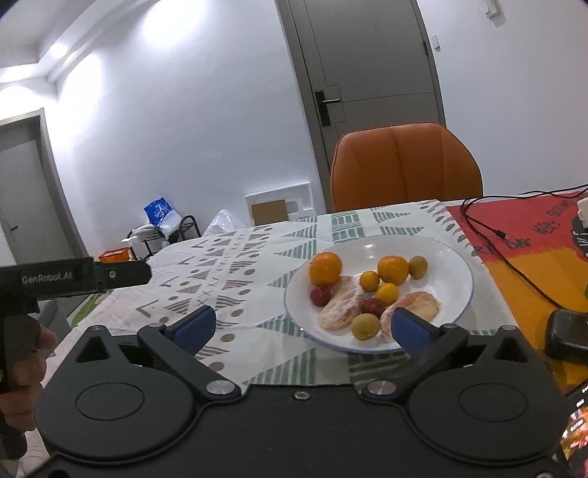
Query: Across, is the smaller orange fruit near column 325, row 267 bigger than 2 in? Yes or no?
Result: no
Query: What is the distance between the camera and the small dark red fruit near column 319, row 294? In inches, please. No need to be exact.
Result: The small dark red fruit near column 319, row 294 sits about 12 in away.
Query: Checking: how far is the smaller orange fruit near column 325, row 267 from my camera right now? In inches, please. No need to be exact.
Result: Roughly 13 in from the viewpoint.
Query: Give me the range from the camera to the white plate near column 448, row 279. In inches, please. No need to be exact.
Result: 11 in or so.
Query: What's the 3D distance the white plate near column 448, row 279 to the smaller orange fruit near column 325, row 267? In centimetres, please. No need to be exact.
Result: It comes to 15 cm.
